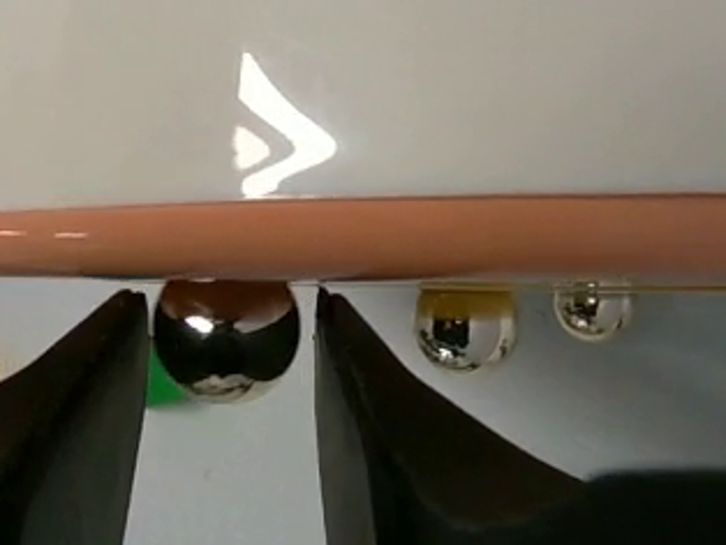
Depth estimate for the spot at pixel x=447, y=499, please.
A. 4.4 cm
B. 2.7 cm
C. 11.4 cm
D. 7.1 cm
D
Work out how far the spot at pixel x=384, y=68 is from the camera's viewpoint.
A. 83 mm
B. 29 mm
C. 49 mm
A
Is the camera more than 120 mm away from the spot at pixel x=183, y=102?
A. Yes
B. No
B
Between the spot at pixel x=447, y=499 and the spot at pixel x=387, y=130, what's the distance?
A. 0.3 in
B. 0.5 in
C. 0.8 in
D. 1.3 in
D
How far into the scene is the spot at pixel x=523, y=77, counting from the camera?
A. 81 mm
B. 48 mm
A
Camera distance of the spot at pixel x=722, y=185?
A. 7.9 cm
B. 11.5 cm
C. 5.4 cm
A
